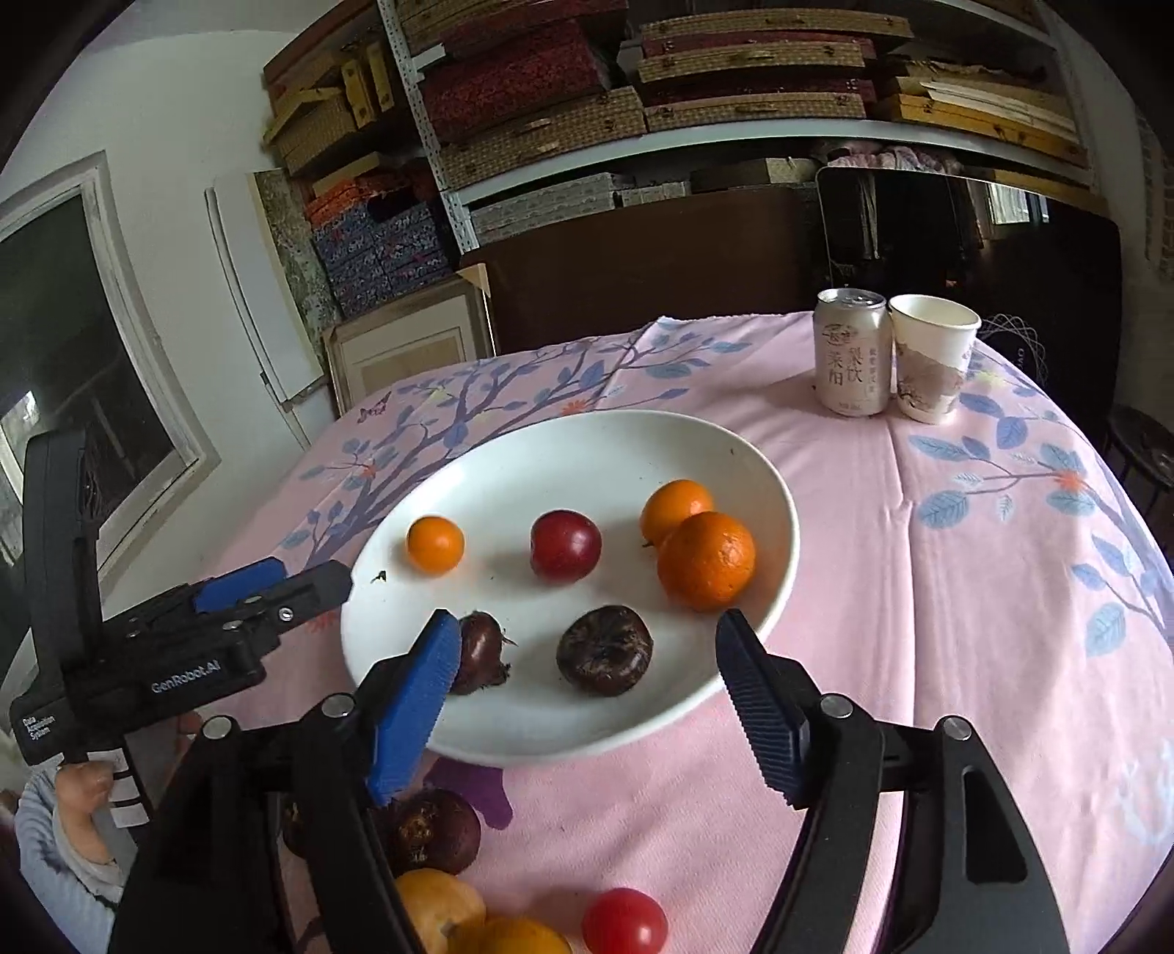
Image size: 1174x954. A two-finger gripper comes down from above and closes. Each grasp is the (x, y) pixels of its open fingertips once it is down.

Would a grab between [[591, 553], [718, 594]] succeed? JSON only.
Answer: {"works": false, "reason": "finger_hits_object"}

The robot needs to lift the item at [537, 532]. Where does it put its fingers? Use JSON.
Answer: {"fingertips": [[522, 549], [630, 586]]}

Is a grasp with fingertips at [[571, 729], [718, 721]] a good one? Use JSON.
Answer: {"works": false, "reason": "misses"}

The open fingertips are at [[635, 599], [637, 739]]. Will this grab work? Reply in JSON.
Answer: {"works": false, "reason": "blocked"}

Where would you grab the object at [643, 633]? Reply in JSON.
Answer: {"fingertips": [[547, 693], [674, 636]]}

